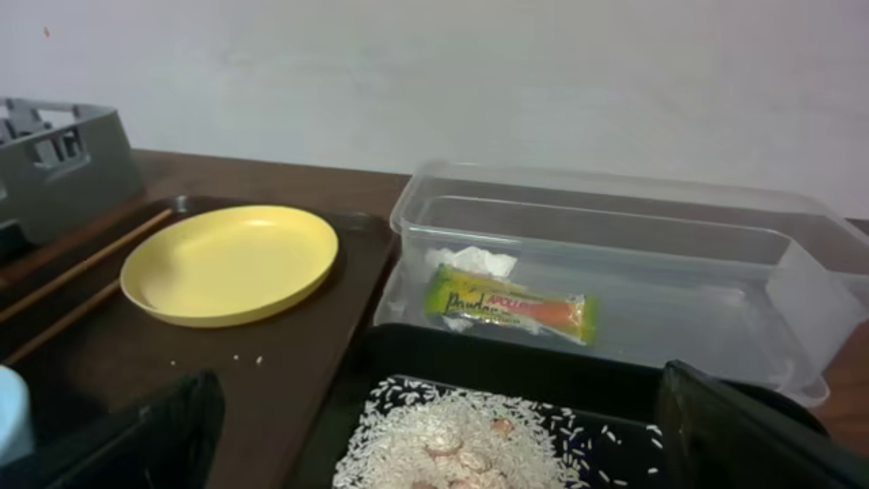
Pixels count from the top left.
<question>How much left-right adjustment before the fingers are lined up with the black tray @ x=607, y=389 (mm)? Reply in plain English.</question>
<answer>The side-to-side move that centers the gripper on the black tray @ x=607, y=389 is 111 mm right.</answer>
<question>how far left or right do the fingers have to go to be in line with the yellow plate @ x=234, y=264
(in mm) Reply in plain English.</question>
<answer>Taken left-right from the claw, the yellow plate is located 189 mm left.</answer>
<question>Along the gripper's pointing direction, how far is the fingertip plane from the yellow plate (mm)? Reply in plain English.</question>
<answer>The yellow plate lies ahead of the gripper tips, along the gripper axis, by 299 mm.</answer>
